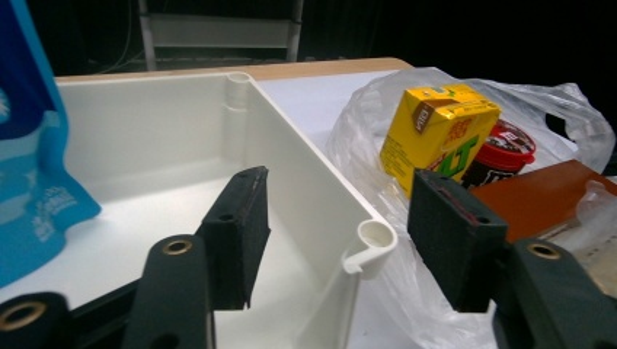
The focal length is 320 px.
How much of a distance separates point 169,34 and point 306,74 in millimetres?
1258

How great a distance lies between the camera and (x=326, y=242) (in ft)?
0.634

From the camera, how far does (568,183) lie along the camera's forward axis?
25.5 centimetres

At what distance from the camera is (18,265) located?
0.580ft

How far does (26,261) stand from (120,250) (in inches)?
1.81

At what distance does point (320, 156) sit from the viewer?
18.6 cm

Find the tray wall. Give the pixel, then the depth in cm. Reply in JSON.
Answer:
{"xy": [320, 181], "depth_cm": 18.7}

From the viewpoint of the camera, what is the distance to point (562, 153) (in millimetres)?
319

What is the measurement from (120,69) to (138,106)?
1.772 m

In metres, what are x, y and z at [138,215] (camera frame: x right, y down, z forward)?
(-0.125, 0.030, 0.230)

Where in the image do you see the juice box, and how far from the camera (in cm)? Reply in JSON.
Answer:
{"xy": [437, 134], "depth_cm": 20.5}

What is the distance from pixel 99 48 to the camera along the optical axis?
1638mm

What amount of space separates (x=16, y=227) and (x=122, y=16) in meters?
1.800

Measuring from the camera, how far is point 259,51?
185.7 cm

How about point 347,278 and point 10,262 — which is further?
point 10,262

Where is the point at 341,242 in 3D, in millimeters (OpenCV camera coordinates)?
(18, 38, 179)

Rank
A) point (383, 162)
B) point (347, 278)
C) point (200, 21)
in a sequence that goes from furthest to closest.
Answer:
1. point (200, 21)
2. point (383, 162)
3. point (347, 278)

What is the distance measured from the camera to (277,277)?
0.690ft

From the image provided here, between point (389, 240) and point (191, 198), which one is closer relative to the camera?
point (389, 240)
